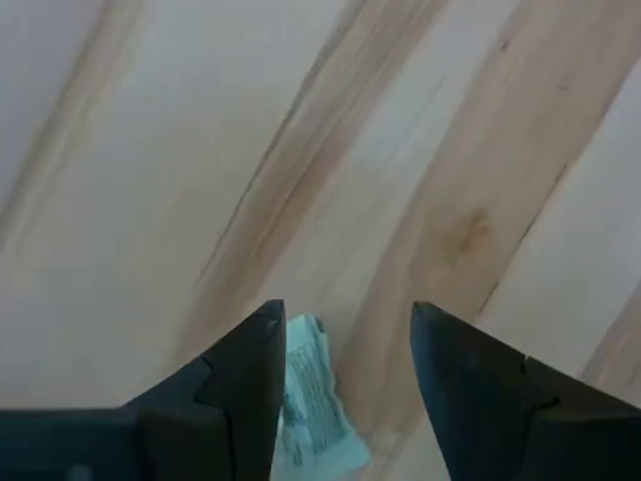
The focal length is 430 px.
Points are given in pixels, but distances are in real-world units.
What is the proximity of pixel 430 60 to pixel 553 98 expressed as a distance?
41 millimetres

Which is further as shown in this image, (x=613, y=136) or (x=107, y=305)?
(x=613, y=136)

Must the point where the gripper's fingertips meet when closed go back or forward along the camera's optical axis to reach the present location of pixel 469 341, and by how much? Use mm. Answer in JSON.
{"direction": "back", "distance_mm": 28}

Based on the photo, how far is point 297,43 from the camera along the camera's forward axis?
11.7 centimetres

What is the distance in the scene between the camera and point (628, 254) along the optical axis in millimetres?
146

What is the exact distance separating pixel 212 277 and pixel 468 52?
3.85 inches

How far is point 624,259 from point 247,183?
0.13 m

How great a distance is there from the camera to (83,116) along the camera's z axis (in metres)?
0.11

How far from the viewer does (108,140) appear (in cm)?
11.2

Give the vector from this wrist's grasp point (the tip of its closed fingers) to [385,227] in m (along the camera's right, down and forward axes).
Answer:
(0.012, -0.024, 0.020)

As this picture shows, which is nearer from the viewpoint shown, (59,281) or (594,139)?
(59,281)

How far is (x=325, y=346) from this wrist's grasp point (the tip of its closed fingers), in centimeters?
2.4

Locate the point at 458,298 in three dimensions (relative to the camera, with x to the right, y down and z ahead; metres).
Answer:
(0.044, 0.018, 0.138)

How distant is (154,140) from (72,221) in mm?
30

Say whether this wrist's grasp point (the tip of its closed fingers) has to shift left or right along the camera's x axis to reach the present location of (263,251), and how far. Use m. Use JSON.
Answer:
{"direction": "left", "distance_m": 0.024}

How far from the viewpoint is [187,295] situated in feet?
0.40

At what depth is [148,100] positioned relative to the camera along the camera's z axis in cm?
11.2

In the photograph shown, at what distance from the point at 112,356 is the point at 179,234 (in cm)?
4.0

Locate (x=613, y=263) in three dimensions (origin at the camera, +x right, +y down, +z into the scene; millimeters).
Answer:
(98, 8, 146)

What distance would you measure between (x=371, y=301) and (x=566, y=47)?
0.316 feet

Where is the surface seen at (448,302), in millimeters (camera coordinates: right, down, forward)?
(40, 20, 137)

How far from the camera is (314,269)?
0.418ft

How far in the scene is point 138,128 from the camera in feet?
0.37

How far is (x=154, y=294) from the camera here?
0.394ft
